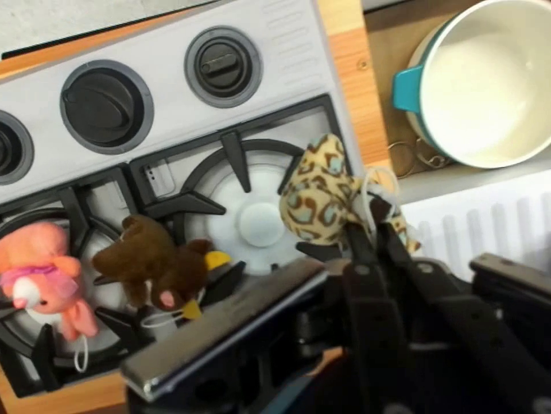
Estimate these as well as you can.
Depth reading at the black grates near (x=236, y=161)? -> 10.4 inches
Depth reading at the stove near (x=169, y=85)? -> 10.8 inches
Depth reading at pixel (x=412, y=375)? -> 3.0 inches
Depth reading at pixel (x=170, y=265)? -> 10.1 inches
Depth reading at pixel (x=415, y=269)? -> 4.9 inches
